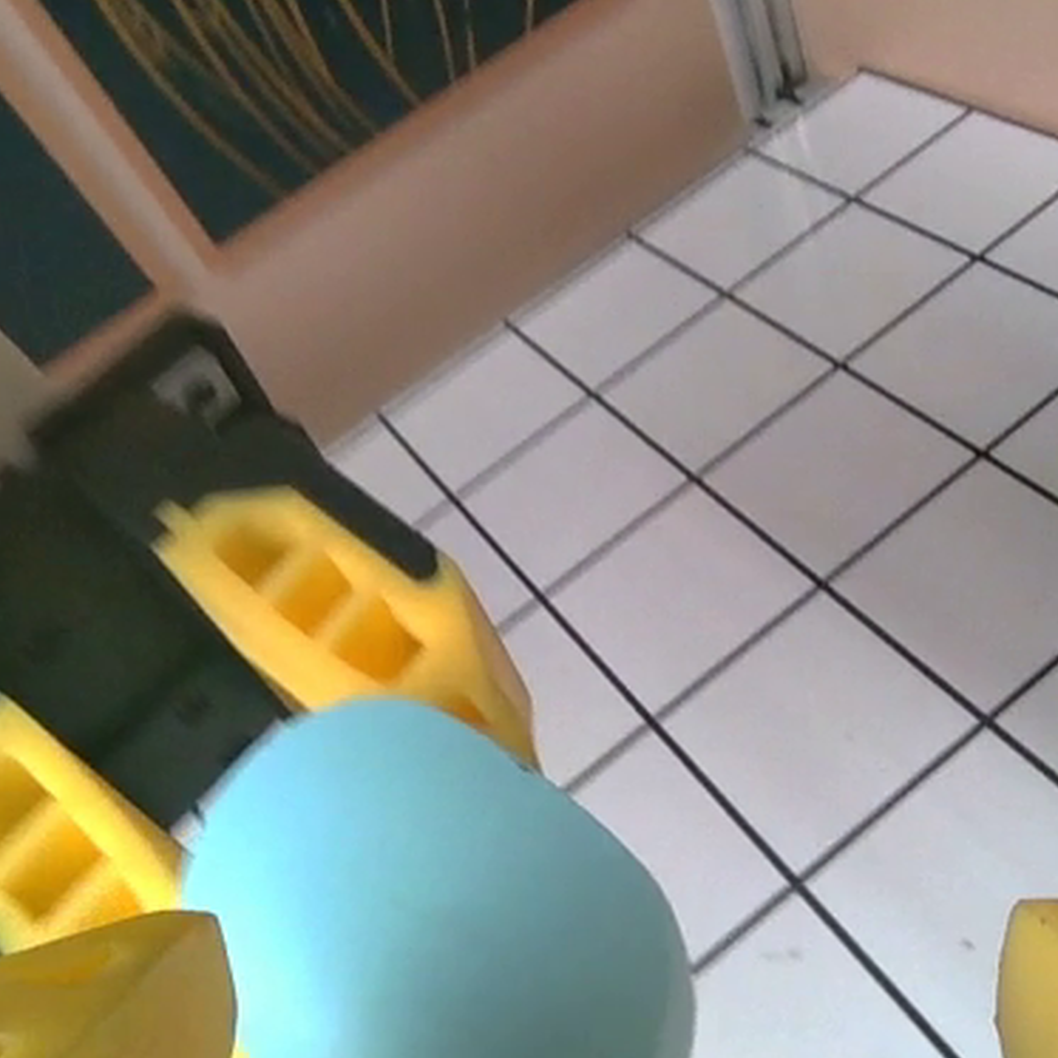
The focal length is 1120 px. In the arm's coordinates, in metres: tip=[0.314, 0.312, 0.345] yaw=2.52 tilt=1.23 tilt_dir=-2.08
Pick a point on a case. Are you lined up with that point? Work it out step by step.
Case: pixel (435, 954)
Going straight down, the gripper lands at: (675, 1040)
Error right in the picture ≈ -0.020 m
Error up in the picture ≈ 0.007 m
Picture right, in the arm's axes = (cos(yaw), sin(yaw)) = (cos(2.52), sin(2.52)) = (-0.813, 0.582)
Picture up, in the arm's axes = (-sin(yaw), cos(yaw)) = (-0.582, -0.813)
Move = error right × picture right + error up × picture up = -0.020 × (-0.813, 0.582) + 0.007 × (-0.582, -0.813) = (0.012, -0.017) m
New position = tip + move = (0.314, 0.312) + (0.012, -0.017) = (0.326, 0.295) m
Distance to move = √(0.012² + (-0.017)²) = 0.021 m
Lined up (within 0.02 m)? 0.021 ≥ 0.02, so no
